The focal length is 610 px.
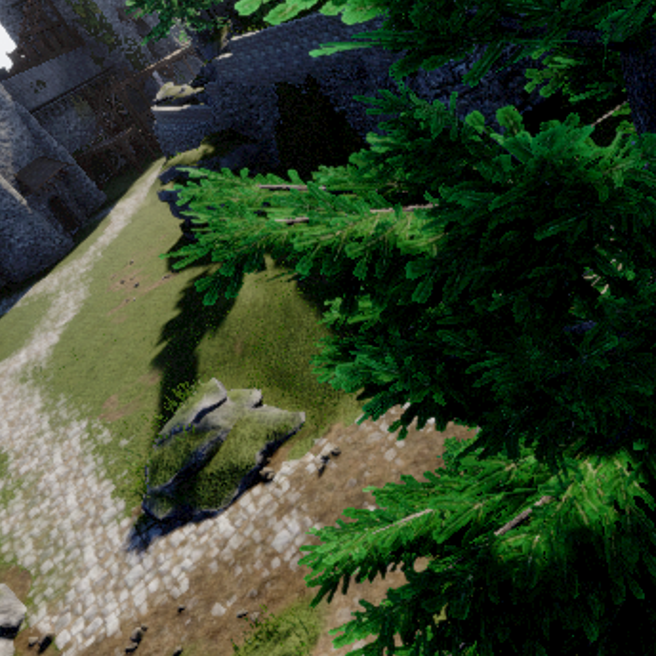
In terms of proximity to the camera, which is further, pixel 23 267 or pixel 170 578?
pixel 23 267

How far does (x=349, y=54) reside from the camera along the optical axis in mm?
19388

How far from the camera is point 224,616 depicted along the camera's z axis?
43.2ft

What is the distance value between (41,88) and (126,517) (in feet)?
150

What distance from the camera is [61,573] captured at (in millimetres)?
16896

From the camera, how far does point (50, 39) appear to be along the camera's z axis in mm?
56418

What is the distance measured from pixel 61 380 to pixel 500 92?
20087 millimetres

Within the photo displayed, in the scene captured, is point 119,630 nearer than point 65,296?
Yes

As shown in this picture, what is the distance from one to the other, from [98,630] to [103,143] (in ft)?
148

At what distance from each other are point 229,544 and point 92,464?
24.4 ft

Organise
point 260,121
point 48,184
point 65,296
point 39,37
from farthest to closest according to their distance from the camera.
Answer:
point 39,37 > point 48,184 > point 65,296 > point 260,121

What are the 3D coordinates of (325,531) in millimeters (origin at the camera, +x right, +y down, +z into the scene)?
(15, 830, 2686)

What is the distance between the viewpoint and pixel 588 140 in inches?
102

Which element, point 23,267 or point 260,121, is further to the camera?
point 23,267

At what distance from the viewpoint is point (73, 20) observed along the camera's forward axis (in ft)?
196

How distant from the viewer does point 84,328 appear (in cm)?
2999

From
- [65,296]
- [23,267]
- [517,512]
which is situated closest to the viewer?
[517,512]

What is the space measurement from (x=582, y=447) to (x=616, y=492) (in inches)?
11.5

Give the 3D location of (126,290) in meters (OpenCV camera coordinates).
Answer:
(-9.34, -1.99, 31.60)

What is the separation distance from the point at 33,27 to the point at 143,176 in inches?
728

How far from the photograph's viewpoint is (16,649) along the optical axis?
15.6 meters

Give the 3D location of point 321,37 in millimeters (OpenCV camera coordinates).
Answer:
(-168, -9885, 20105)

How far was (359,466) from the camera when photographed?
1386 cm
